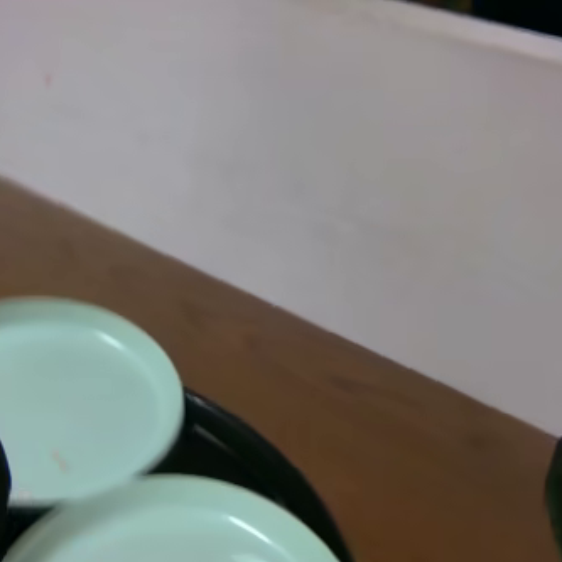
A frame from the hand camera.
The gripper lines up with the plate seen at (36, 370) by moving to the left.
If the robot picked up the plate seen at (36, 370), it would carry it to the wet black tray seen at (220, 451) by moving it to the right in the frame.
